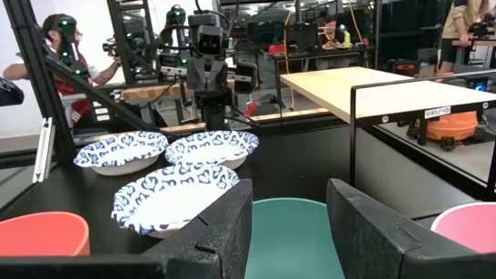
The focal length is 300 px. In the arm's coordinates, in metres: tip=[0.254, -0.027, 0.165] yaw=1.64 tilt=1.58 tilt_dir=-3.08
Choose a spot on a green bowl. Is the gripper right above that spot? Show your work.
Green bowl: at (291, 246)
Where the gripper would land: below the picture
Error right in the picture ≈ 0.004 m
Error up in the picture ≈ 0.159 m
Picture right, in the arm's axes = (cos(yaw), sin(yaw)) = (cos(1.64), sin(1.64)) = (-0.069, 0.998)
Picture up, in the arm's axes = (-sin(yaw), cos(yaw)) = (-0.998, -0.069)
Move = error right × picture right + error up × picture up = 0.004 × (-0.069, 0.998) + 0.159 × (-0.998, -0.069) = (-0.159, -0.007) m
New position = tip + move = (0.254, -0.027) + (-0.159, -0.007) = (0.095, -0.034) m
Length of the move = √((-0.159)² + (-0.007)²) = 0.159 m
Lined up (within 0.02 m)? 0.159 ≥ 0.02, so no
